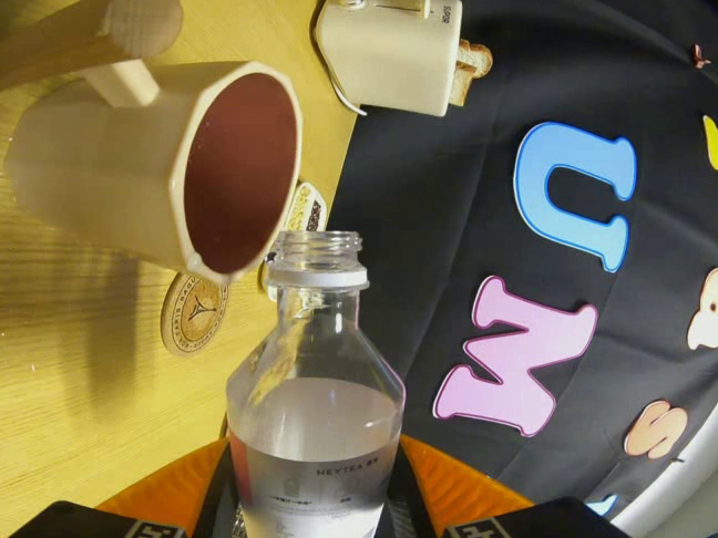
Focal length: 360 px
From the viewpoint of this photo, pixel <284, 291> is 10.6 cm away.
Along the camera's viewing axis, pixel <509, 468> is 71.9 cm out.
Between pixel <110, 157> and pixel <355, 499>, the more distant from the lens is pixel <355, 499>.
